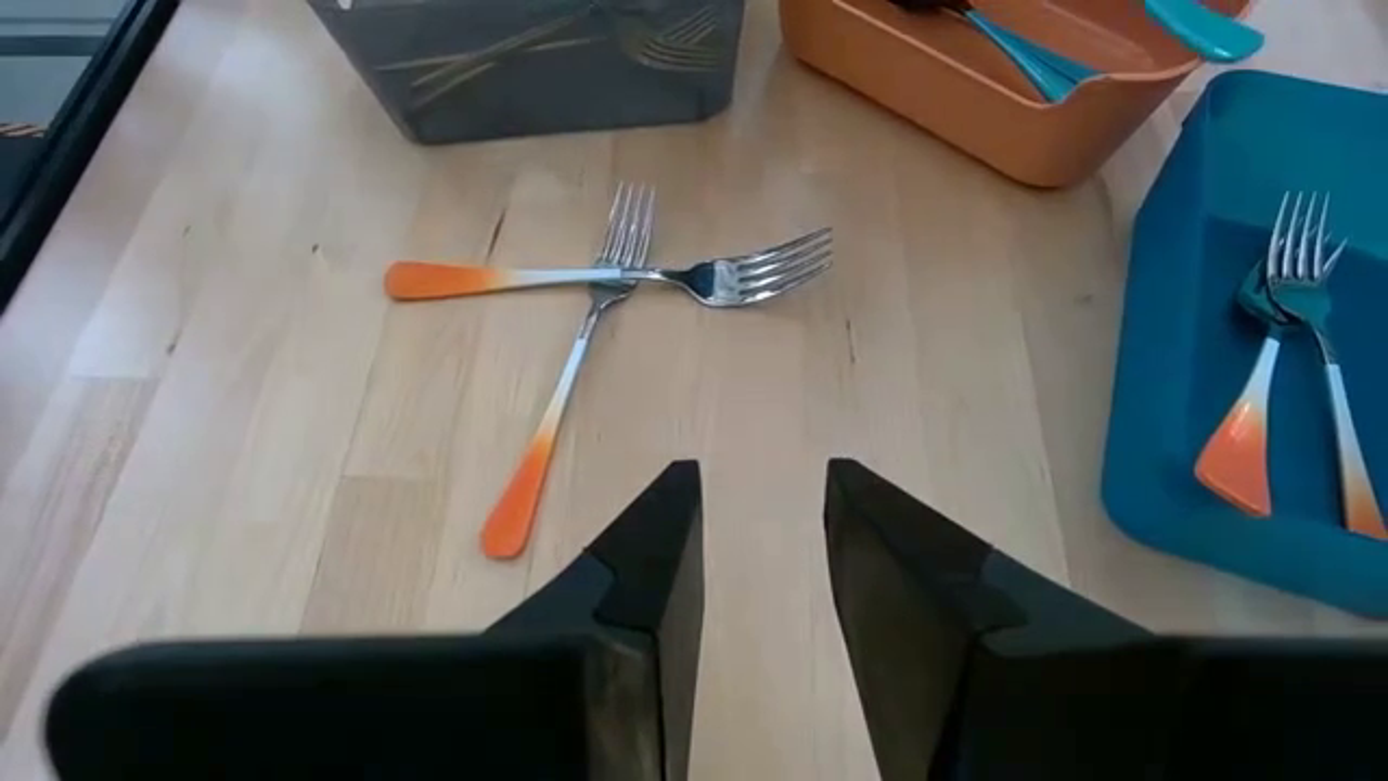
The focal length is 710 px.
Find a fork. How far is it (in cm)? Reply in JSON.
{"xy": [740, 280], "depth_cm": 31.2}
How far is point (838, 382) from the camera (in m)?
0.29
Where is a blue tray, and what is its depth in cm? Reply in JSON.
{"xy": [1284, 133], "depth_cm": 28.4}
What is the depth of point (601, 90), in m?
0.35
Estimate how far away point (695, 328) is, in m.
0.31
